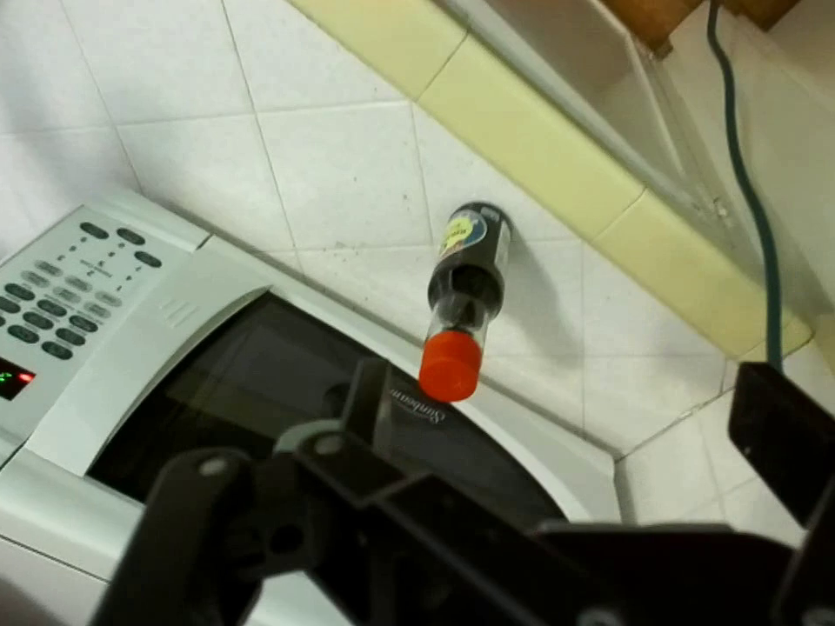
the dark bottle @ 465,283 how wide
Round it.
=> 4 centimeters
Find the distance between the label @ 465,231 and the camera. Round it.
=> 42 centimeters
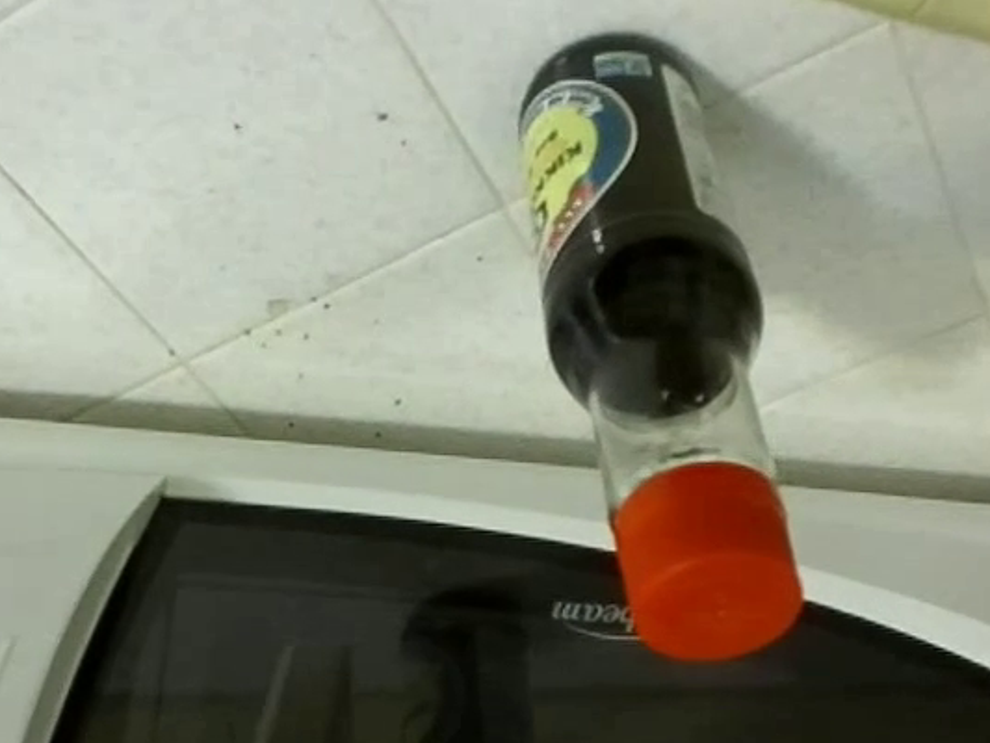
Find the distance between the dark bottle @ 654,316 and the camera. Round it.
=> 28 centimeters
